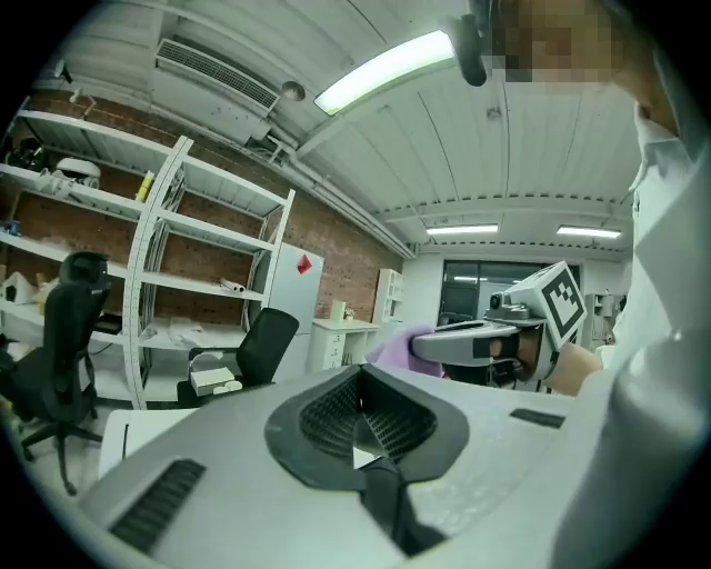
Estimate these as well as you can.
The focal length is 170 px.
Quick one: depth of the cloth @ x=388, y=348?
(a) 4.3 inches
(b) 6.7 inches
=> b
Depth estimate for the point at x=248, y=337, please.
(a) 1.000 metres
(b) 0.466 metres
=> a
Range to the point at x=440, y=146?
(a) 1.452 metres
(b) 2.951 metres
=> a
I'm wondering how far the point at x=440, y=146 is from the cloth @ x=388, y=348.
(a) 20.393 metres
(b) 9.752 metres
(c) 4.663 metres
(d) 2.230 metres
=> d
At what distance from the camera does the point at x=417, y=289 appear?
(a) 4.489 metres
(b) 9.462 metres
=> a
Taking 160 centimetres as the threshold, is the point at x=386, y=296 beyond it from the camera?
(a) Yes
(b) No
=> a
